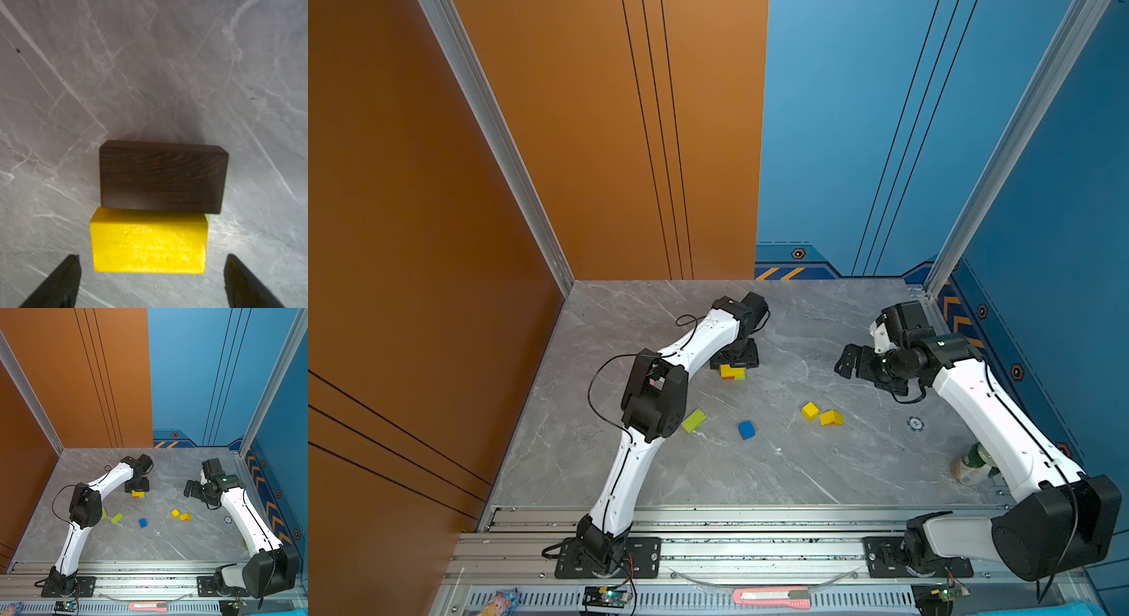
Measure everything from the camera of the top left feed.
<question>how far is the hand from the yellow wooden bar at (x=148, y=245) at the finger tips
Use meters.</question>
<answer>0.010m</answer>
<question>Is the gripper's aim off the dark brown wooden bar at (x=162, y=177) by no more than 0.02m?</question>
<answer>No</answer>
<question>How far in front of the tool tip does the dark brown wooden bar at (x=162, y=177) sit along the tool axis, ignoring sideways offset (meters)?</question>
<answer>0.016m</answer>
